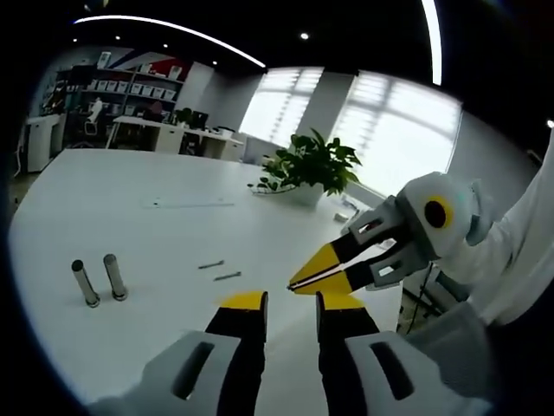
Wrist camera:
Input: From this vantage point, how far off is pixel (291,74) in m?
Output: 3.18 metres
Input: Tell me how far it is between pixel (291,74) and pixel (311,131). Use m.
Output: 1.71 metres
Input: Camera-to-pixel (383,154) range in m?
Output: 2.19 metres
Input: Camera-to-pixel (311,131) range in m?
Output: 2.80 metres
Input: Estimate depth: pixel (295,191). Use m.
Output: 0.87 metres
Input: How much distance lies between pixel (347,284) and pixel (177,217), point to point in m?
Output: 0.39 metres
